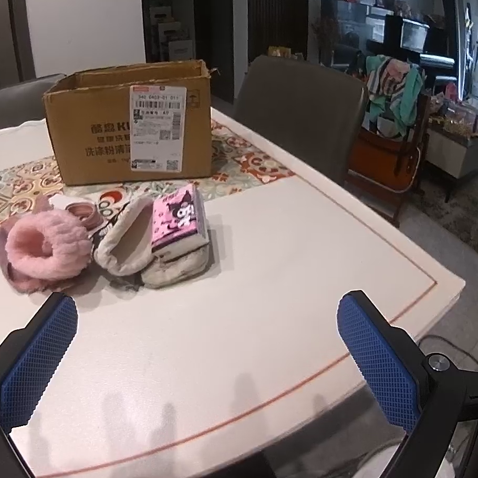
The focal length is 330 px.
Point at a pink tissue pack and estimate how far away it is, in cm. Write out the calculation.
Position in the image: (179, 226)
Edge pixels: (152, 225), (205, 218)
Size in pixels = √((205 - 152)² + (225 - 218)²) = 53 px
True size ≈ 5.4 cm
Depth = focal length × true size / size in pixels = 330 × 5.4 / 53 = 33.6 cm
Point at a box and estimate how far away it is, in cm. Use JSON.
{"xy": [121, 123], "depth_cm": 41.7}
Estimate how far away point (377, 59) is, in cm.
121.0
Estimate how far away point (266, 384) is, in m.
0.22
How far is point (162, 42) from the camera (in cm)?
353.8
